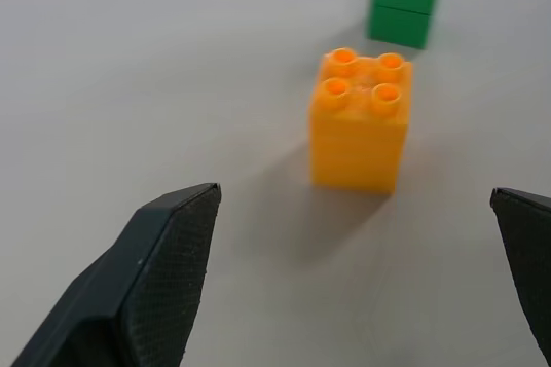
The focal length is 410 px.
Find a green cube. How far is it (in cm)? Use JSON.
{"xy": [398, 27], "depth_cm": 22.0}
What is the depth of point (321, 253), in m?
0.15
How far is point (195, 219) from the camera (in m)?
0.08
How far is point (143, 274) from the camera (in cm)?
6.2
